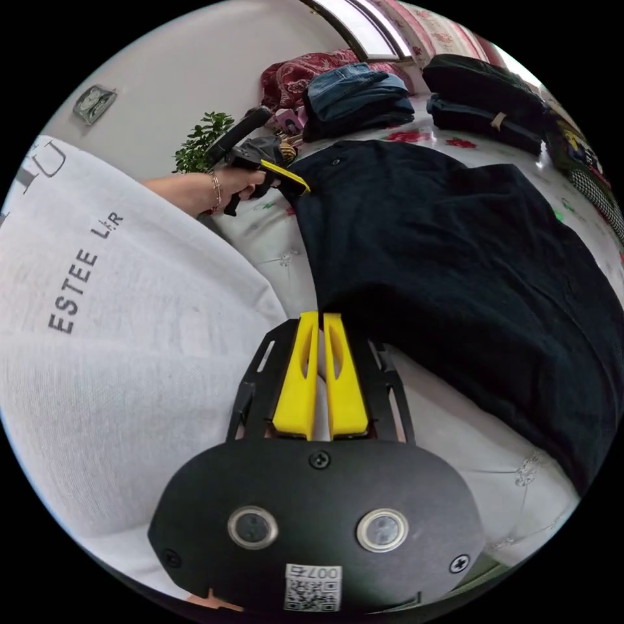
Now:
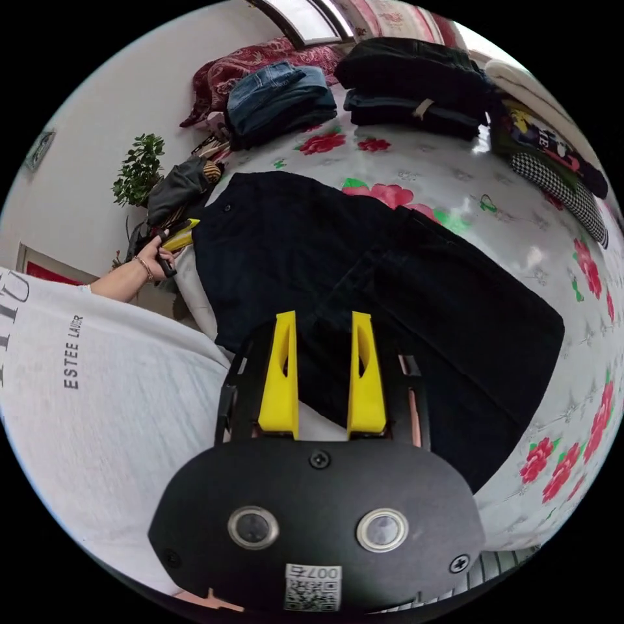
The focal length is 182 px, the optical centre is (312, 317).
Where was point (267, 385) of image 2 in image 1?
moved
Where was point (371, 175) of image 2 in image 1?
[472, 163]
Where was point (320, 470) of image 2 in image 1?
on the gripper
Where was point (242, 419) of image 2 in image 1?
on the gripper
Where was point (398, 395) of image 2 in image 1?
on the gripper
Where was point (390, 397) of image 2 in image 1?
on the gripper
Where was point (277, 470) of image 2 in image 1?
on the gripper
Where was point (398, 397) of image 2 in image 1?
on the gripper
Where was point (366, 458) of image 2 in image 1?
on the gripper
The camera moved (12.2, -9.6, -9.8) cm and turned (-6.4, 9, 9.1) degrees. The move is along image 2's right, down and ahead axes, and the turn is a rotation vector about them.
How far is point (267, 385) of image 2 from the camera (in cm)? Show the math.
Match in image 1: it moved, so can't triangulate
Depth by eye: about 7.3 cm
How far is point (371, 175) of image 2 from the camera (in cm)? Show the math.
Match in image 1: (472, 163)
Lens distortion: too large to triangulate
Depth by eye: about 30.3 cm
